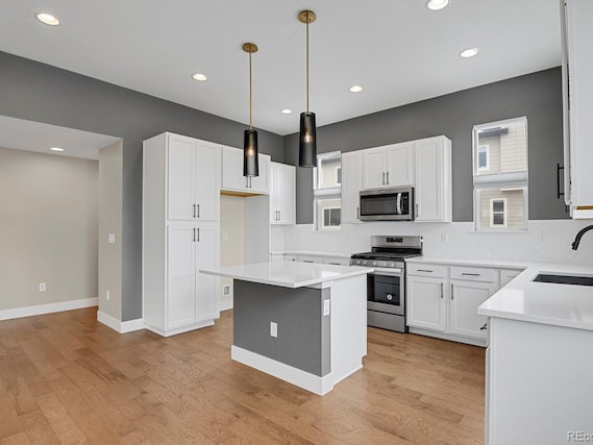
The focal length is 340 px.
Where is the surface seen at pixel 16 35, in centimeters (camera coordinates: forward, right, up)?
(313, -252, 168)

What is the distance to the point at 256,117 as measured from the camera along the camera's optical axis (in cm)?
539

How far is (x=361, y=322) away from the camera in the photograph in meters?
3.14

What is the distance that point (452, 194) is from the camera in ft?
14.3

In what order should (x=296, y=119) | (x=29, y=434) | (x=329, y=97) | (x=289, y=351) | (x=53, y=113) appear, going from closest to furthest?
(x=29, y=434) < (x=289, y=351) < (x=53, y=113) < (x=329, y=97) < (x=296, y=119)

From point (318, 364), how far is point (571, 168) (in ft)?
6.75

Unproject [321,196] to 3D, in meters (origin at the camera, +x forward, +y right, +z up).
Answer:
(5.85, 0.43, 0.44)

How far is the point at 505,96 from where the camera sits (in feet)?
13.0

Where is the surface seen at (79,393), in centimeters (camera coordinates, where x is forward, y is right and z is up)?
(267, -167, -132)

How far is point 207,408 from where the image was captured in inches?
96.3

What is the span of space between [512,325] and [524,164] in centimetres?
319

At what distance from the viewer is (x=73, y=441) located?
208 centimetres

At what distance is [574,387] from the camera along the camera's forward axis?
134 cm

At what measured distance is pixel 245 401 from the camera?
2.53 m

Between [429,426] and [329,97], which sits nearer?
[429,426]

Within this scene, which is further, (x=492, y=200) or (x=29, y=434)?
(x=492, y=200)

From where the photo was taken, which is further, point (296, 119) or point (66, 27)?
point (296, 119)

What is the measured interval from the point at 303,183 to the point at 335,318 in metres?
3.59

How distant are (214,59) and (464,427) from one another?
3830 millimetres

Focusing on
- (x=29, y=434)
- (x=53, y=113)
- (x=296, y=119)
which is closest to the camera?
(x=29, y=434)

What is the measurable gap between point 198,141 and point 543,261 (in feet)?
13.9

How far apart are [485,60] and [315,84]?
185 centimetres

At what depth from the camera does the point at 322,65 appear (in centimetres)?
369
